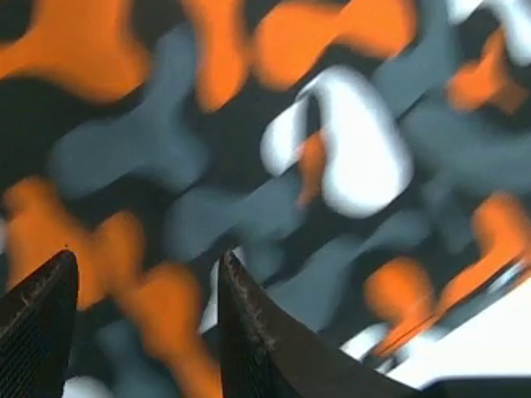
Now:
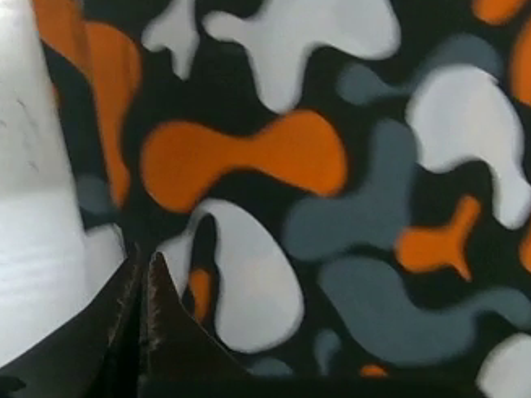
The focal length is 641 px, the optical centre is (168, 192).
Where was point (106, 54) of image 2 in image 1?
out of view
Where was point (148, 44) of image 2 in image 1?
out of view
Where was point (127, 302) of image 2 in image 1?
on the gripper
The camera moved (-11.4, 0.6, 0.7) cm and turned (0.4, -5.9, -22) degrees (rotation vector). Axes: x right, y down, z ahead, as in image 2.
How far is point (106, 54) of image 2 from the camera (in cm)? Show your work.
Same point in image 1: out of view, so can't triangulate
Depth ≈ 16.3 cm
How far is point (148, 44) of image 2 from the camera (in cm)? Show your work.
Same point in image 1: out of view, so can't triangulate
Depth ≈ 16.3 cm
